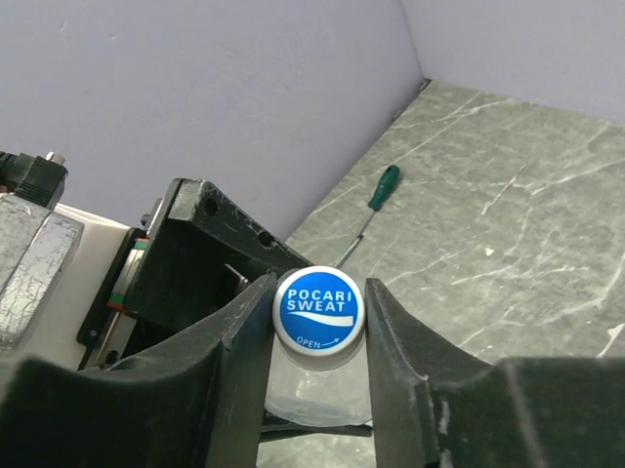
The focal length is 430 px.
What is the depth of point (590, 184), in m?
0.58
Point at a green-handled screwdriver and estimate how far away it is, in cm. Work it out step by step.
Pixel: (387, 184)
Edge pixels: (350, 256), (396, 165)
Span in pixels = √((396 - 350)² + (256 - 165)²) = 102 px
True span ≈ 17.5 cm
Depth = focal length × true span / span in pixels = 430 × 17.5 / 102 = 73.8 cm
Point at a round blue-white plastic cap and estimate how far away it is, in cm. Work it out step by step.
Pixel: (317, 299)
Edge pixels: (318, 266), (318, 370)
Span in pixels = 370 - 266 = 104 px
True span ≈ 3.2 cm
Depth = focal length × true span / span in pixels = 430 × 3.2 / 104 = 13.2 cm
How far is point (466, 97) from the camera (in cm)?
78.0
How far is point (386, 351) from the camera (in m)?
0.08
